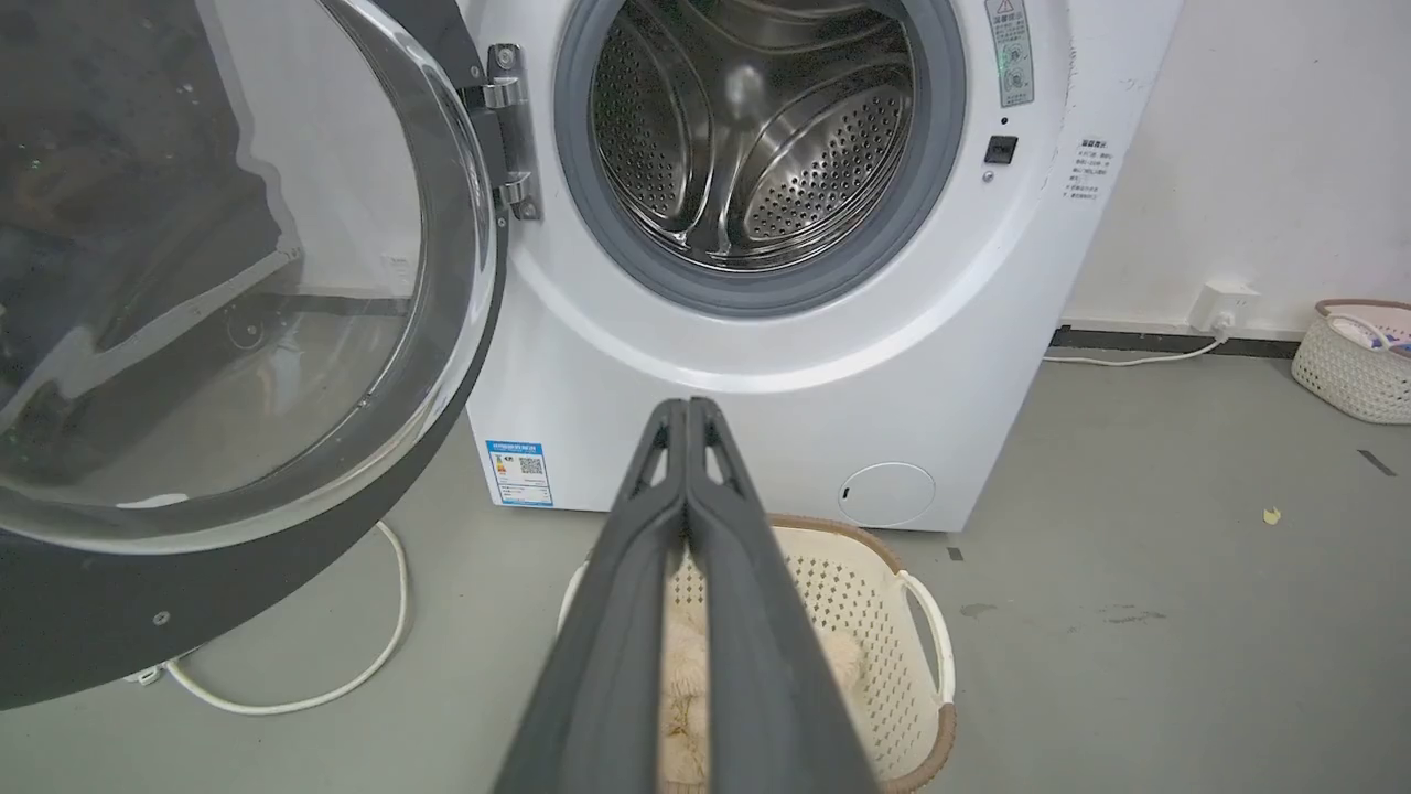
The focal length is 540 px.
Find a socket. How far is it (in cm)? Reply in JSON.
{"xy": [1227, 299], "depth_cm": 98.5}
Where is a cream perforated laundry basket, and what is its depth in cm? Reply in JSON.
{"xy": [854, 586], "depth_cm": 53.2}
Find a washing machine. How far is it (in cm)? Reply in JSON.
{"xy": [825, 163], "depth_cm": 75.4}
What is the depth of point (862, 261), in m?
0.50
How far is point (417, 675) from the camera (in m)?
0.54
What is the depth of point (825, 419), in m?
0.58
